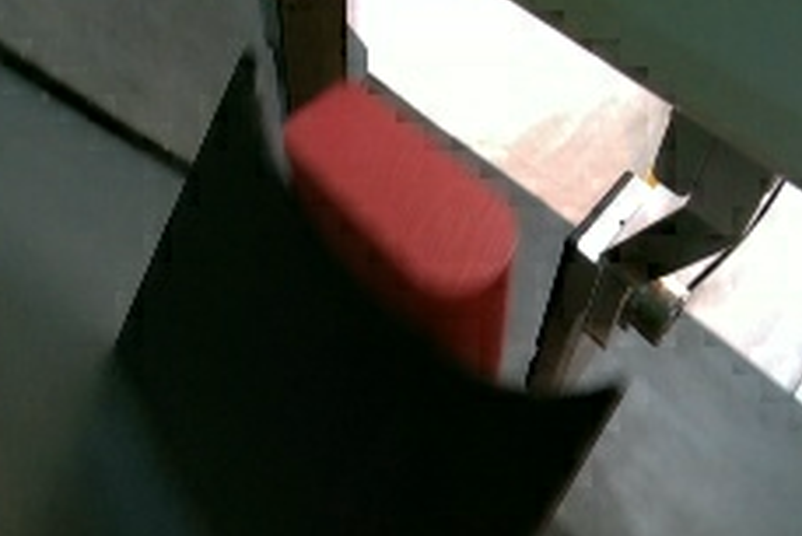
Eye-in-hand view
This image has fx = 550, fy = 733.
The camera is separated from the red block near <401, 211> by 0.12m.
